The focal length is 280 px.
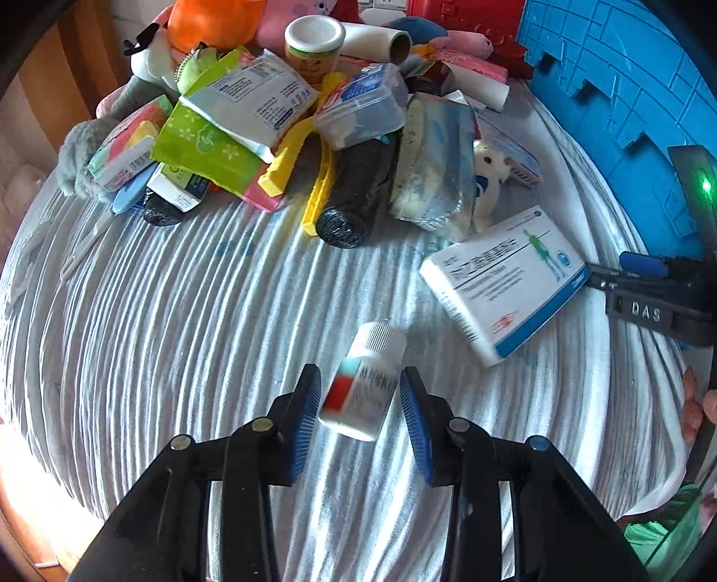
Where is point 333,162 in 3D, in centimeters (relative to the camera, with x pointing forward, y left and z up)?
(19.5, 1.9, 11.0)

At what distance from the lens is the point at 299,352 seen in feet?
0.520

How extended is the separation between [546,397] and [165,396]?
0.243 m

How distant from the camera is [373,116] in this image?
0.162m

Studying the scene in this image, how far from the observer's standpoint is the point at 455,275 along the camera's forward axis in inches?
6.16

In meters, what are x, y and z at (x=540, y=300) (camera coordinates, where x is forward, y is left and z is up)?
(0.153, -0.120, 0.002)

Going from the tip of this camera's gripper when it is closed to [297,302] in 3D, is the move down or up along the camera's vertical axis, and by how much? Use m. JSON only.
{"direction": "up", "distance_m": 0.035}

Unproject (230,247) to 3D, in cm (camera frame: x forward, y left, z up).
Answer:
(19.1, 9.6, 4.2)

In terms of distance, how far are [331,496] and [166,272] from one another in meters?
0.200

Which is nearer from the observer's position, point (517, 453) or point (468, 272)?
point (517, 453)

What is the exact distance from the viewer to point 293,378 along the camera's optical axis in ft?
0.499

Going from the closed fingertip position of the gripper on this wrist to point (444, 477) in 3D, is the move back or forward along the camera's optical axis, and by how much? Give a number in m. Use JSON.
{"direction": "back", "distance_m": 0.066}

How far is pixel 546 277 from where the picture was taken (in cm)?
16.0

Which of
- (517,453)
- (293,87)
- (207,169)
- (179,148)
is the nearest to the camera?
(517,453)

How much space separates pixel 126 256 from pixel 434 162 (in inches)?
10.51

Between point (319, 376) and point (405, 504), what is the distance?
90 millimetres

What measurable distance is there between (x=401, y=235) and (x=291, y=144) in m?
0.102

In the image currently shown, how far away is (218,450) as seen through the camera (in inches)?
2.75

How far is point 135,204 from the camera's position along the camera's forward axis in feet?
0.602

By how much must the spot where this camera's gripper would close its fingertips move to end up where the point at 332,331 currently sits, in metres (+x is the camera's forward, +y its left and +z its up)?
(0.033, 0.015, 0.018)

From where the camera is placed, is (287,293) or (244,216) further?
(244,216)

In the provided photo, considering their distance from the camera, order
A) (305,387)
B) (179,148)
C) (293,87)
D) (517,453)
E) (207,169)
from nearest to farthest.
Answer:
(517,453) → (305,387) → (179,148) → (207,169) → (293,87)

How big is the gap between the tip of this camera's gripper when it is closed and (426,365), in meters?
0.044

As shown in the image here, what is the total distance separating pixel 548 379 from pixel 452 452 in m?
0.107

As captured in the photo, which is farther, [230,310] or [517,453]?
[230,310]

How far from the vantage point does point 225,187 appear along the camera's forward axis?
17.5 centimetres

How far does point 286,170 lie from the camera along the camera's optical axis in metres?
0.160
